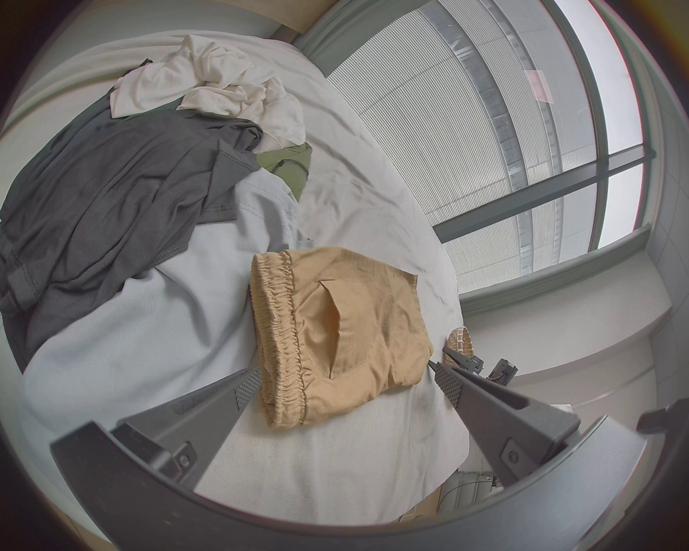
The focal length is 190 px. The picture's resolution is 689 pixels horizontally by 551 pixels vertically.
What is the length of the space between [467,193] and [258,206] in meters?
1.46

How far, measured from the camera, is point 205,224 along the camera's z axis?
0.14 meters

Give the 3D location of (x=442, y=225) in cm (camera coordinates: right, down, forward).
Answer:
(79.8, -41.1, 136.2)

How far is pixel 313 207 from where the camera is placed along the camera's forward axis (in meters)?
0.30

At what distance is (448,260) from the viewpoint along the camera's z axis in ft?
4.36

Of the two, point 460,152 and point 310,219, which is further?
point 460,152

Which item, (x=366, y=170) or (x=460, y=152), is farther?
(x=460, y=152)

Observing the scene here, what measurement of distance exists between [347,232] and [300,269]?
7.98 inches

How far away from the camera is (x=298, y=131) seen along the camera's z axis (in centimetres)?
26.4

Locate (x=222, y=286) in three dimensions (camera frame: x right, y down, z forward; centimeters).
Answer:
(-9.9, 0.8, 13.6)

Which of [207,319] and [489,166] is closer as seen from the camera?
[207,319]

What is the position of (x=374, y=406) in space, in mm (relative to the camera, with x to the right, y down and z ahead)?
(52, 222, 273)

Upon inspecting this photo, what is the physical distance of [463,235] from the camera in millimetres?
1294

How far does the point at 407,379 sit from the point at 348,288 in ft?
0.76

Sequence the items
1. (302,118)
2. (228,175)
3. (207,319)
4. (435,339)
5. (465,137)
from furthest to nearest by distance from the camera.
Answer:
1. (465,137)
2. (435,339)
3. (302,118)
4. (228,175)
5. (207,319)

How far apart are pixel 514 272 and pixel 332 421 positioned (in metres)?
2.07

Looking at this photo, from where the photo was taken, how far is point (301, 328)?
16.6 centimetres

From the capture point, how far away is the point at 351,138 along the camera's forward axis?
538 mm

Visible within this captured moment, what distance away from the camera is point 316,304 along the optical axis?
195mm

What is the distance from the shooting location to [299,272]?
0.572 feet

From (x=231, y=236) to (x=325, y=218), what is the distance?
0.19 meters

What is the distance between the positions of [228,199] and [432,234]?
1.26 meters

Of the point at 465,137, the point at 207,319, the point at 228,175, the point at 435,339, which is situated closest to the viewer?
the point at 207,319
